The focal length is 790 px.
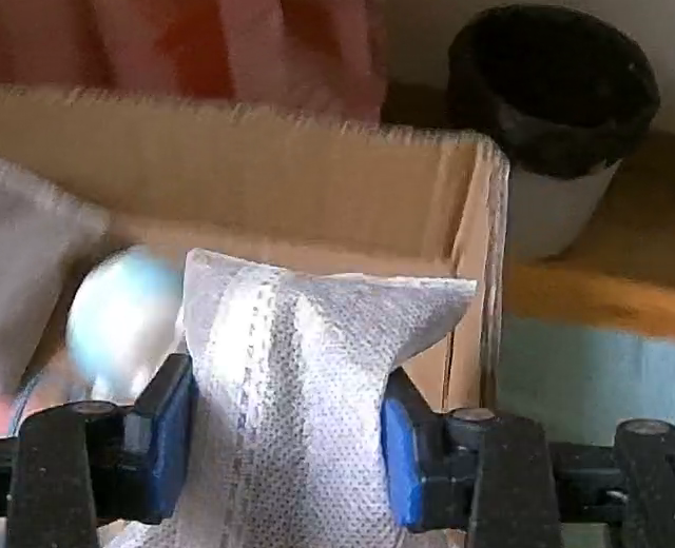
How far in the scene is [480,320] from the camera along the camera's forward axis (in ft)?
0.751

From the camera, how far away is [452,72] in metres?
0.902

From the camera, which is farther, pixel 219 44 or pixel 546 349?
pixel 219 44

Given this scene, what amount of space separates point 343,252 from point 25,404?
135mm

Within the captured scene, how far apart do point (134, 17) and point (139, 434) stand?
1.785ft

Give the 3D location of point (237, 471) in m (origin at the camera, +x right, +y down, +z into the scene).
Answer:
(-0.016, 0.033, 0.128)

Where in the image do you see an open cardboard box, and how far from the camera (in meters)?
(208, 132), 0.275 meters

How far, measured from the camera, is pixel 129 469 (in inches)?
3.76

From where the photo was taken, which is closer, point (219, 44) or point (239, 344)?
point (239, 344)

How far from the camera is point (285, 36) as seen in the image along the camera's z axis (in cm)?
67.2

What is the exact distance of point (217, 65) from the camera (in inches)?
24.90

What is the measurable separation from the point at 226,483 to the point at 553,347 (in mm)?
203

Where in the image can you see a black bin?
[551,105]

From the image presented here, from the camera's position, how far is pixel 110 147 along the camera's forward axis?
28.6 cm

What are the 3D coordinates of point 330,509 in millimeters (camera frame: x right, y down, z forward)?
(-1, 40, 129)

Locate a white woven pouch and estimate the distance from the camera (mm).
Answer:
(303, 400), 132 mm

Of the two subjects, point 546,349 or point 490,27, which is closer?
point 546,349

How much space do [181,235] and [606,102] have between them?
783mm

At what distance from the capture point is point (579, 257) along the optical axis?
100.9 centimetres

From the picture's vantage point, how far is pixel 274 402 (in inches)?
5.15
